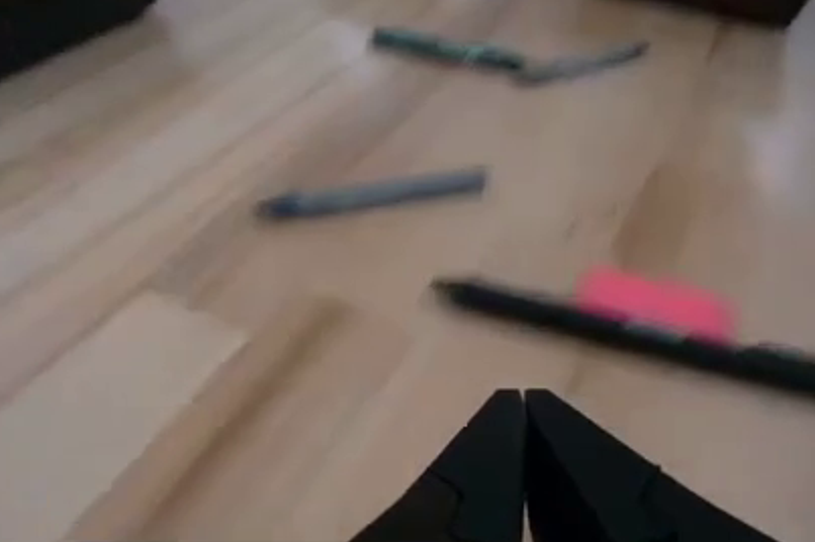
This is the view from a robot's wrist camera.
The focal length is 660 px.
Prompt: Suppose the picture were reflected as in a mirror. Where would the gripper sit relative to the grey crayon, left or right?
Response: left

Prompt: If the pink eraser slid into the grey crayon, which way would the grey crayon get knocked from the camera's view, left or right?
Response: left

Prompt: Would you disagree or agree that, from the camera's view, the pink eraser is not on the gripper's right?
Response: disagree

